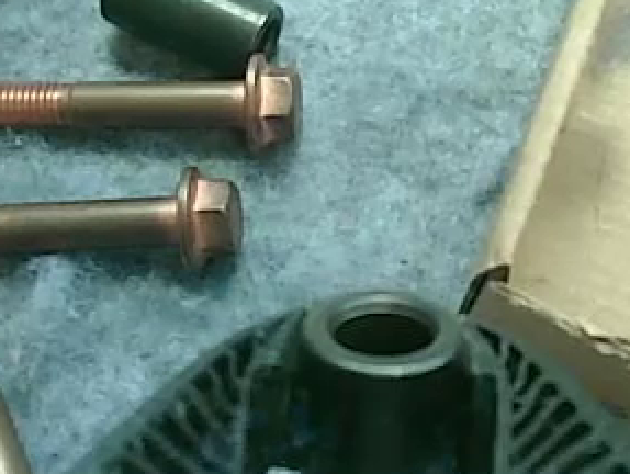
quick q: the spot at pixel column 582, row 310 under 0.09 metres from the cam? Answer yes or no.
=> no
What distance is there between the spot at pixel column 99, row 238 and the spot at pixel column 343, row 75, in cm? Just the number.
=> 6.0
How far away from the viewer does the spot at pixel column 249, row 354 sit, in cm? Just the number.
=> 11.7
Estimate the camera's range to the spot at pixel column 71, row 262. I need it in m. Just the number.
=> 0.200
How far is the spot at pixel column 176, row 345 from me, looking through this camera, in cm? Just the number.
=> 19.5
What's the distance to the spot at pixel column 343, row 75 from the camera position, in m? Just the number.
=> 0.212
